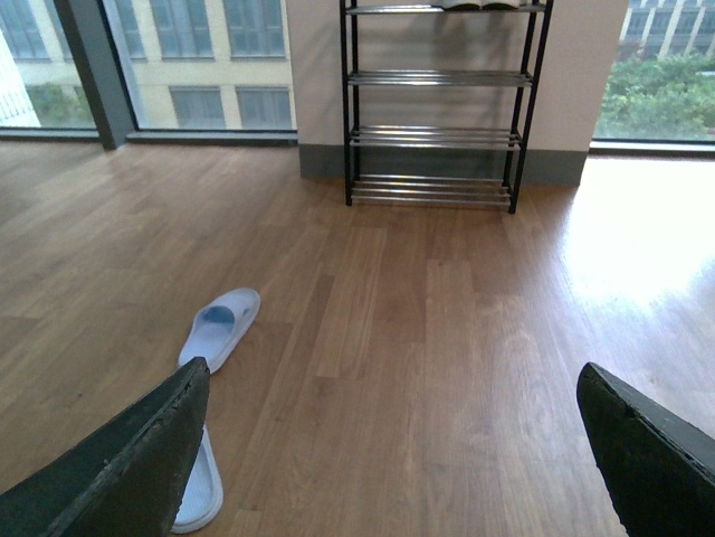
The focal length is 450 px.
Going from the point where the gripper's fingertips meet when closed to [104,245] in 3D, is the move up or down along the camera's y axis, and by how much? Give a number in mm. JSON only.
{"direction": "up", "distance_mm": 98}

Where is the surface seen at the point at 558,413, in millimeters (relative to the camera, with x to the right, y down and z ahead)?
(321, 224, 710)

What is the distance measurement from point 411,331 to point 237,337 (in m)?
0.34

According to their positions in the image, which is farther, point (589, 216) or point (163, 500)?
point (589, 216)

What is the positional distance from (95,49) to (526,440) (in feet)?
6.38

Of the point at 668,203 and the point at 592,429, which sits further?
the point at 668,203

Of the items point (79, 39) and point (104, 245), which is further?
point (79, 39)

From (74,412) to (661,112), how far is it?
6.561 feet

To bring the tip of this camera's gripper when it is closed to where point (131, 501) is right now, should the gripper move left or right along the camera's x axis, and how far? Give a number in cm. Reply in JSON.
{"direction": "left", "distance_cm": 4.4}

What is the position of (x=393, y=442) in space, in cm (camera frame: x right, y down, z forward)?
(5.4, 25.4, 66.9)

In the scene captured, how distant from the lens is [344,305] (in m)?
0.95

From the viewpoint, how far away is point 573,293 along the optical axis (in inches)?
38.86

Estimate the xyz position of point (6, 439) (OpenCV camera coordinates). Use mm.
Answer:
(-539, 253, 675)

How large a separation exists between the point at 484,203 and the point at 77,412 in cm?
114.9

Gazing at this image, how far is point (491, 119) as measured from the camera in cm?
137.0

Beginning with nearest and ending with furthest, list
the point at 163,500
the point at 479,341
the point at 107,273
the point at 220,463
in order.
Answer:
the point at 163,500, the point at 220,463, the point at 479,341, the point at 107,273

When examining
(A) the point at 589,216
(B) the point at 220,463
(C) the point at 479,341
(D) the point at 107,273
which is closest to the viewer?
(B) the point at 220,463

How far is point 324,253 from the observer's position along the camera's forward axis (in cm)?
114.2

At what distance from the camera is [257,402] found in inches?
28.90

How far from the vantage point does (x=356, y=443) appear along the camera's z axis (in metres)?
0.67

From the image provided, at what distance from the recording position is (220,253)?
3.739 feet

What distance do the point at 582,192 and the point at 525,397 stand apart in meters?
1.00

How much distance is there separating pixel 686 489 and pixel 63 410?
2.839 ft

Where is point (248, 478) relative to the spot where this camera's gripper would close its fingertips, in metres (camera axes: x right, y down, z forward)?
(-0.162, 0.265, 0.522)

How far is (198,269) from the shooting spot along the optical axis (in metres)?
1.08

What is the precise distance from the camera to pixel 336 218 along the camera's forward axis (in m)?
1.32

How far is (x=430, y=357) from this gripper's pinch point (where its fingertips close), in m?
0.74
